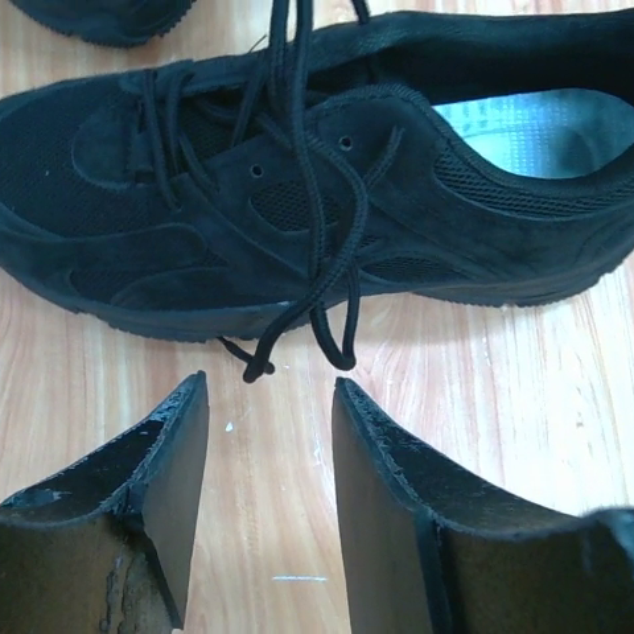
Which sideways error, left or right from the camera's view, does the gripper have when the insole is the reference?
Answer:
left
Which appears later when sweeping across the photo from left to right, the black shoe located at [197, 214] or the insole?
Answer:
the insole
